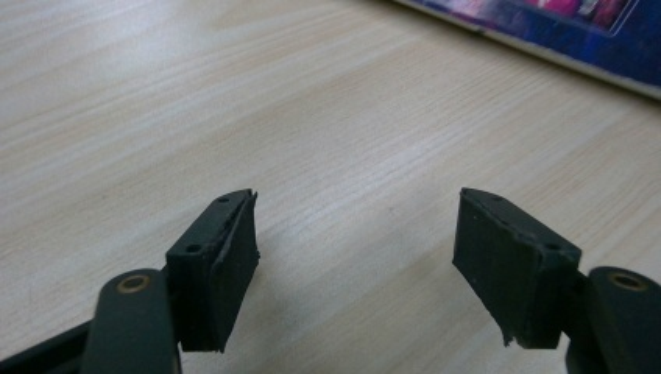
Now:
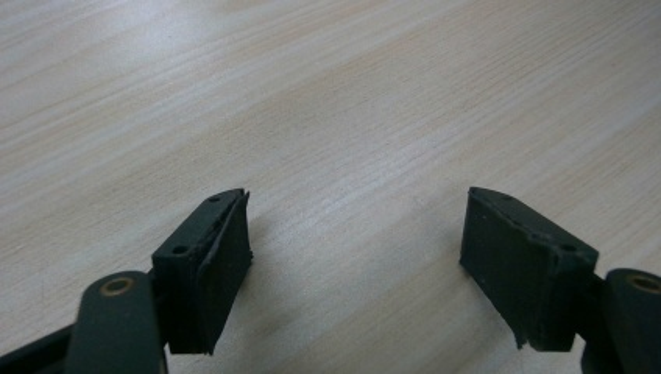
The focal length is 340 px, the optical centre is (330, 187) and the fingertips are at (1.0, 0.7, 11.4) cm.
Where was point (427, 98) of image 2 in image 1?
[404, 117]
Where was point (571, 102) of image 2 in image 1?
[531, 124]
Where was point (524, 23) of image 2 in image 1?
[492, 50]
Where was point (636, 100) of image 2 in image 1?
[587, 124]
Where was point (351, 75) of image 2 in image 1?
[334, 93]
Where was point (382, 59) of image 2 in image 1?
[363, 79]
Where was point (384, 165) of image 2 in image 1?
[363, 178]
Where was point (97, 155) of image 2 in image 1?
[87, 162]
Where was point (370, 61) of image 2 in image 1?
[352, 80]
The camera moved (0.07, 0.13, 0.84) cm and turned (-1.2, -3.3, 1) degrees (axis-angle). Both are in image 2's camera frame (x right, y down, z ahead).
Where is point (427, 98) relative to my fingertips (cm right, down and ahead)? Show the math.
In image 1: (404, 117)
Lens distortion: small
Without the rotation = (404, 117) rotated by (1.2, 3.3, -1) degrees = (424, 107)
Disparity in y = 107 − 98 = 9 px, too small to triangulate
Depth ≈ 13.0 cm
Right of the camera = (x − centre x) × depth / focal length = (427 − 330) × 13.0 / 340 = 3.7 cm
Down from the camera = (y − centre y) × depth / focal length = (98 − 187) × 13.0 / 340 = -3.4 cm
From the fingertips = (right, down, depth) − fingertips = (3.7, -3.4, 13.0) − (1.0, 0.7, 11.4) = (2.7, -4.1, 1.6) cm
Between the fingers? no
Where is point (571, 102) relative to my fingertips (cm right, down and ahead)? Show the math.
In image 1: (531, 124)
Lens distortion: small
Without the rotation = (531, 124) rotated by (1.2, 3.3, -1) degrees = (558, 110)
Disparity in x = 558 − 571 = -13 px
Pixels from centre = 558 − 330 = 228 px
Depth = (focal length × move right − pixels from centre × move ahead) / disparity = (340 × 0.07 − 228 × 0.84) / (-13) = (23.8 − 191.52) / (-13) = -167.72 / (-13) = 12.9 cm
Right of the camera ≈ 9.3 cm
Down from the camera ≈ -3.3 cm
From the fingertips = (right, down, depth) − fingertips = (9.3, -3.3, 12.9) − (1.0, 0.7, 11.4) = (8.3, -4.0, 1.5) cm
Between the fingers? no
